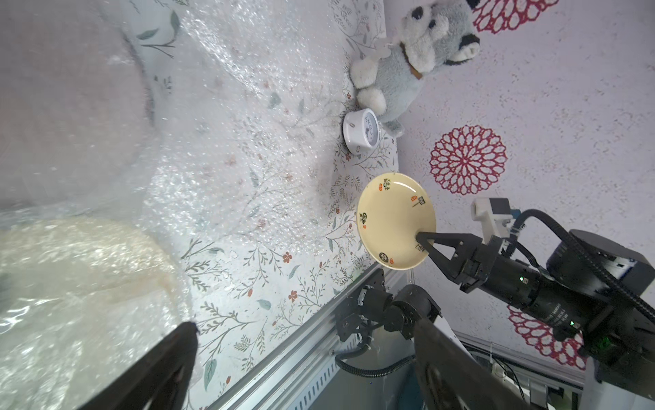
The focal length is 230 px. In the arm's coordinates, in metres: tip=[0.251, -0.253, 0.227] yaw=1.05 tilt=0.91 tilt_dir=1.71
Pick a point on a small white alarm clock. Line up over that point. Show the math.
Small white alarm clock: at (360, 121)
Where the gripper would land: (169, 259)
Offset right in the picture ≈ 0.318 m
Offset up in the picture ≈ 0.215 m
Picture right, in the arm's axes = (cos(yaw), sin(yaw)) = (cos(1.05), sin(1.05)) = (0.498, 0.867)
Picture up, in the arm's axes = (-sin(yaw), cos(yaw)) = (-0.867, 0.498)
Move = offset right × picture right + offset up × picture up = 0.318 × (0.498, 0.867) + 0.215 × (-0.867, 0.498) = (-0.028, 0.383) m
New position = tip + move = (0.251, -0.253) + (-0.028, 0.383) = (0.223, 0.130) m
Distance to move = √((-0.028)² + 0.383²) = 0.384 m
Lined up before the move (within 0.02 m)? 0.384 ≥ 0.02, so no
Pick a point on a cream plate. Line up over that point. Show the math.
Cream plate: at (394, 207)
Where the gripper would land: (169, 259)
Offset right in the picture ≈ 0.328 m
Offset up in the picture ≈ 0.055 m
Picture right, in the arm's axes = (cos(yaw), sin(yaw)) = (cos(1.05), sin(1.05)) = (0.498, 0.867)
Picture up, in the arm's axes = (-sin(yaw), cos(yaw)) = (-0.867, 0.498)
Move = offset right × picture right + offset up × picture up = 0.328 × (0.498, 0.867) + 0.055 × (-0.867, 0.498) = (0.116, 0.312) m
New position = tip + move = (0.251, -0.253) + (0.116, 0.312) = (0.367, 0.059) m
Distance to move = √(0.116² + 0.312²) = 0.333 m
Lined up before the move (within 0.02 m)? 0.333 ≥ 0.02, so no
